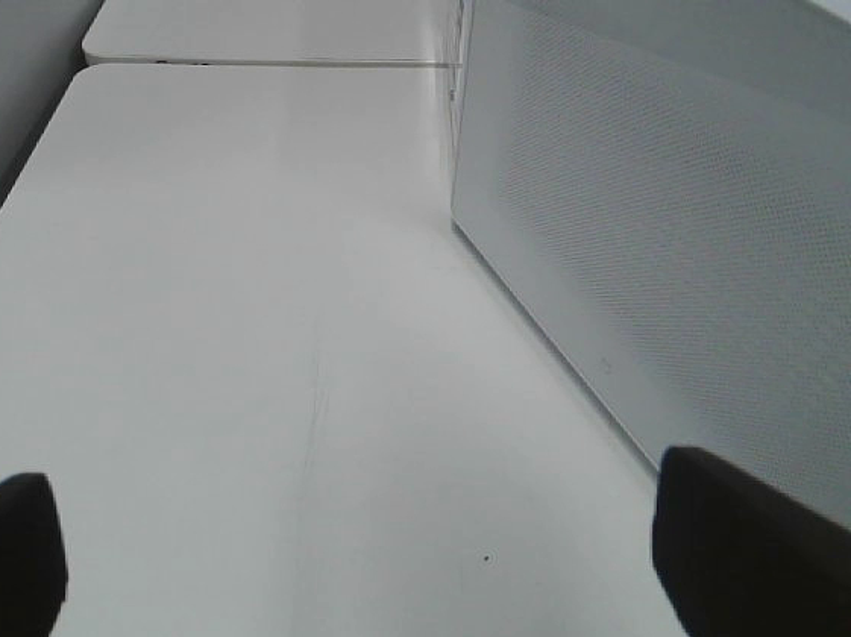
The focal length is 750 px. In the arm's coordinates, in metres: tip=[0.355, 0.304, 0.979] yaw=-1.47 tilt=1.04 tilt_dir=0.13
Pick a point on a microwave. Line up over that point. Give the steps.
Microwave: pixel (668, 228)
Where the gripper would land: below the image
Offset right in the image: about 0.136 m
Offset up in the image: about 0.199 m
Image right, in the arm's axes = (cos(yaw), sin(yaw)) = (cos(-1.47), sin(-1.47)) = (0.101, -0.995)
Image up, in the arm's axes = (-sin(yaw), cos(yaw)) = (0.995, 0.101)
Move = offset right * image right + offset up * image up = 0.136 * (0.101, -0.995) + 0.199 * (0.995, 0.101) = (0.212, -0.115) m
Goal = tip + move = (0.355, 0.304) + (0.212, -0.115) = (0.567, 0.189) m
Length of the move = sqrt(0.212^2 + (-0.115)^2) = 0.241 m
Lined up to begin with (within 0.02 m)? 0.241 >= 0.02, so no
